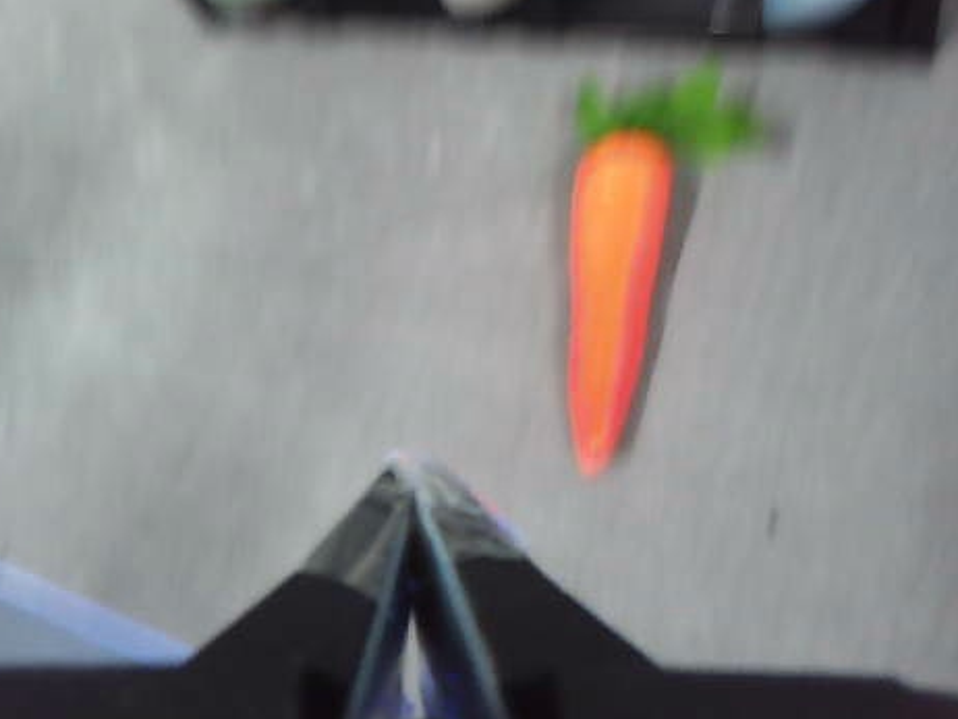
[request] Horizontal alignment with the carrot near (621,278) requires moving which way, left or right?
A) right B) left
[reply] A
